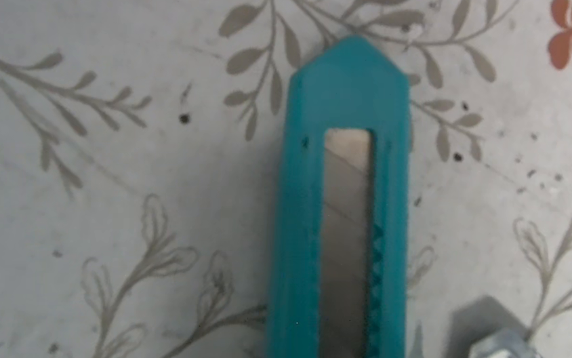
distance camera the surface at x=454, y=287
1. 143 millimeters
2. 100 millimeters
2. 100 millimeters
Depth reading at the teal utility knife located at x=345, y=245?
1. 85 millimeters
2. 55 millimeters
1. 85 millimeters
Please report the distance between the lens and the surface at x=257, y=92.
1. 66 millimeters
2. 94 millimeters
2. 94 millimeters
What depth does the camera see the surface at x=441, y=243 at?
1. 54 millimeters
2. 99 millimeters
2. 99 millimeters
